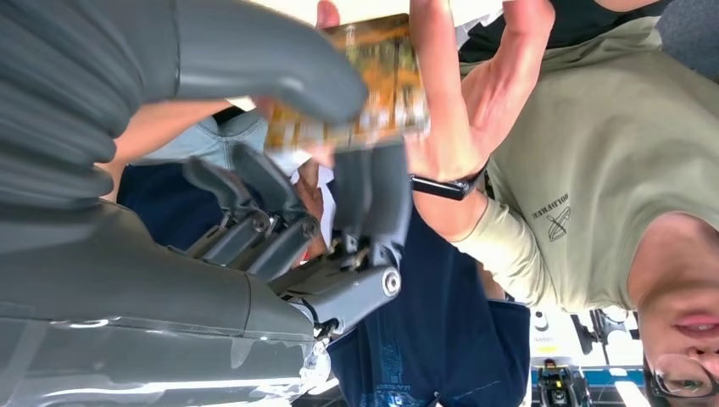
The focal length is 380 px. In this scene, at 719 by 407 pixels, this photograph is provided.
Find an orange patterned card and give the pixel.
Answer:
(388, 84)

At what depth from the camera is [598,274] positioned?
1.549ft
